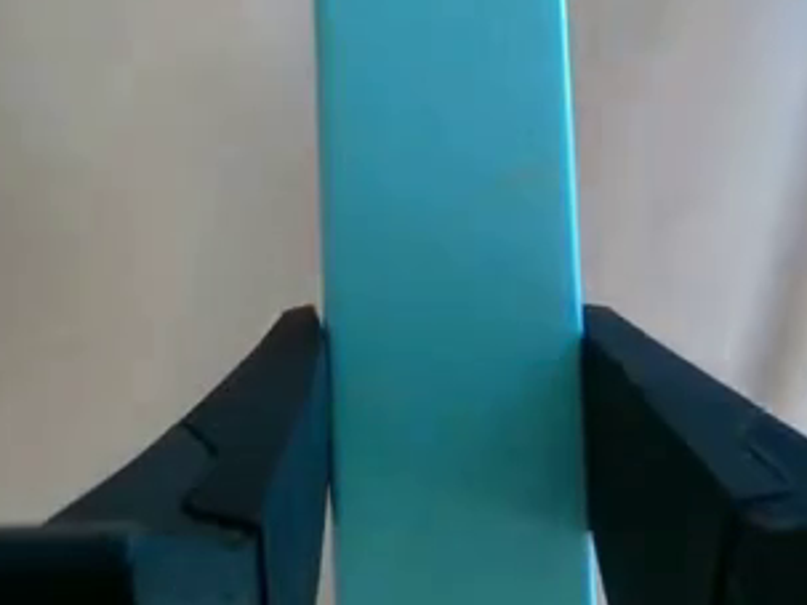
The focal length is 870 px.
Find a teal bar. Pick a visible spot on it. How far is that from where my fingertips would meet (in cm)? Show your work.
Where the fingertips would meet: at (448, 351), depth ≈ 10.9 cm
Teal bar: at (443, 75), depth ≈ 10.0 cm
Ahead = object depth - fingertip depth = 10.0 - 10.9 = -0.9 cm
Right of the fingertips ≈ -0.1 cm
Down from the fingertips ≈ -3.3 cm
Total distance = √(ahead² + right² + down²) = √((-0.9)² + (-0.1)² + (-3.3)²) = 3.4 cm
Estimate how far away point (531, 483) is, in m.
0.10
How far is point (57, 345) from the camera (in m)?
0.14
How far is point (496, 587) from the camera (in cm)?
9.5
